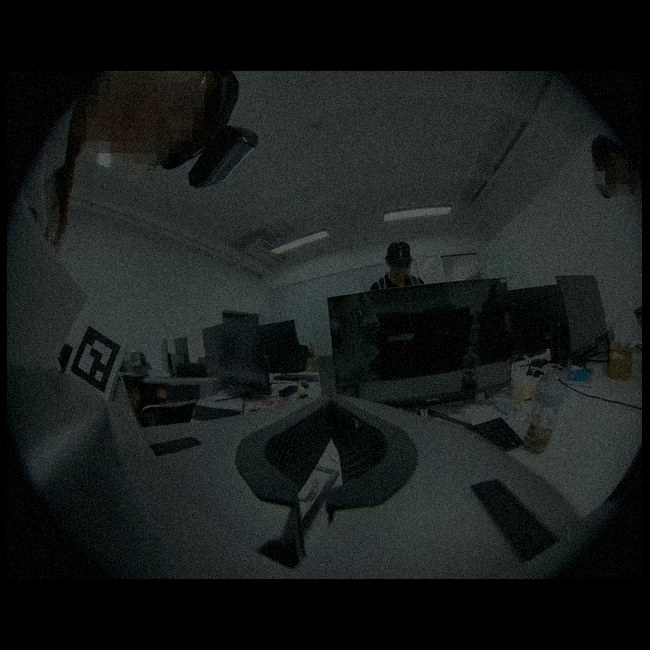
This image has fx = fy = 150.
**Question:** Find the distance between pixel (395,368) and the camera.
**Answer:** 0.42 metres

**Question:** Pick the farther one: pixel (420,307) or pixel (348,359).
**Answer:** Pixel (348,359)

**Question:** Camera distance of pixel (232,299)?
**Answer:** 3.00 metres

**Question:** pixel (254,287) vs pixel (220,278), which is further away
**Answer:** Pixel (254,287)

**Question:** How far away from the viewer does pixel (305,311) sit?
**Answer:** 3.50 metres

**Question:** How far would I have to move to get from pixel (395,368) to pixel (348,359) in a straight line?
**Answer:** 0.15 metres

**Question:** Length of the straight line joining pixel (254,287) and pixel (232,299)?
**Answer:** 0.82 metres

